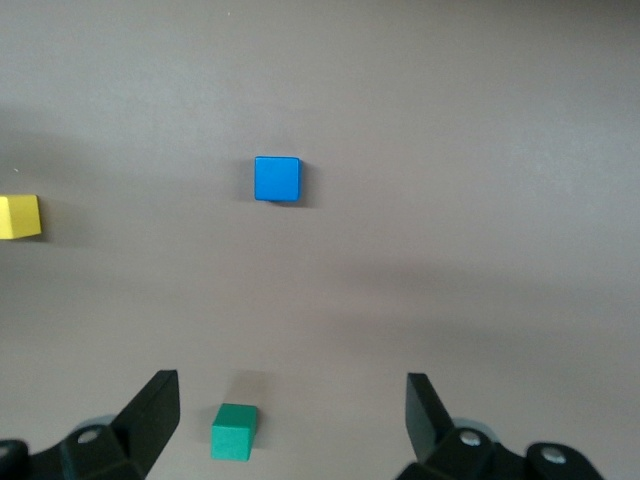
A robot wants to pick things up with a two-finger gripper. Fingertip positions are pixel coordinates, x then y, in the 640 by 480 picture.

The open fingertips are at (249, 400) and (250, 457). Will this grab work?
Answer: Yes

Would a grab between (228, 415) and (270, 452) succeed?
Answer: No

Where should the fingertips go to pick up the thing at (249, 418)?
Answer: [[211, 407], [261, 445]]

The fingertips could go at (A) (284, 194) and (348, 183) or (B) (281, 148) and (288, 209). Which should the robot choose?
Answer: B

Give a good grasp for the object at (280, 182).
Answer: [[249, 178], [309, 179]]

